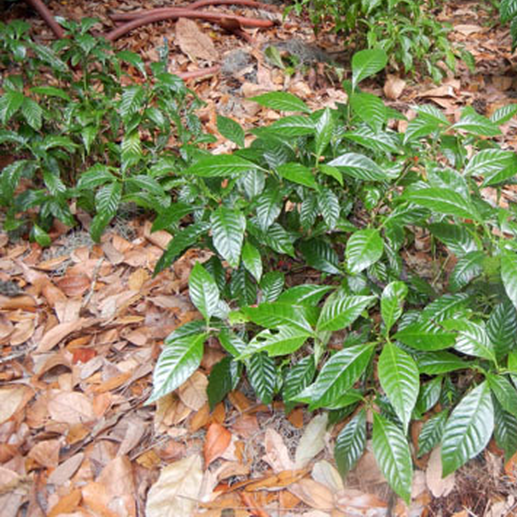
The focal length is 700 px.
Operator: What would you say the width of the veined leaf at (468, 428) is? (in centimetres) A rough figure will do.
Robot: 6 cm
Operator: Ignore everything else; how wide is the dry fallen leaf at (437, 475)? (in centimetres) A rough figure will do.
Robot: About 4 cm across.
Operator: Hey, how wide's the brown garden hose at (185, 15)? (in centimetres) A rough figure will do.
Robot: About 2 cm.
